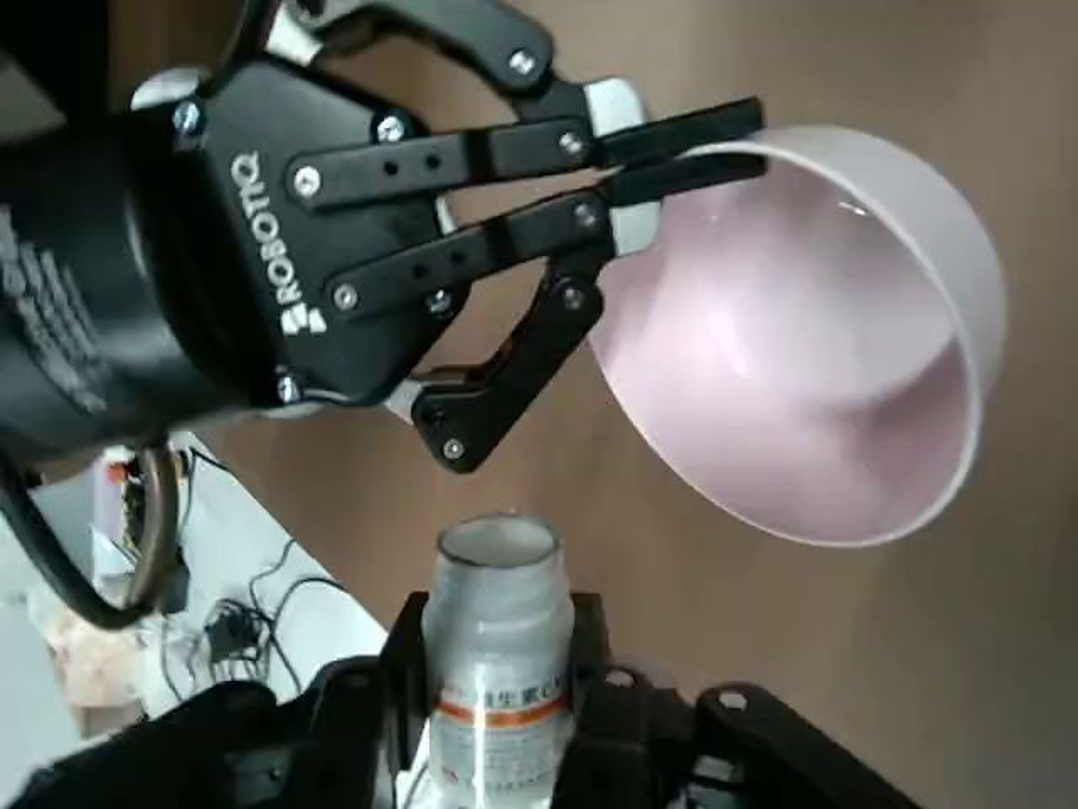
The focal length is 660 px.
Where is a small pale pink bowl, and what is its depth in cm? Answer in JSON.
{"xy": [807, 337], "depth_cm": 20.5}
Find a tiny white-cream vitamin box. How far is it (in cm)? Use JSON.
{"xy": [496, 631], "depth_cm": 12.5}
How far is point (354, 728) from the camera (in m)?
0.09
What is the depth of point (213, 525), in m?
0.90
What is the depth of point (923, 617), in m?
0.31
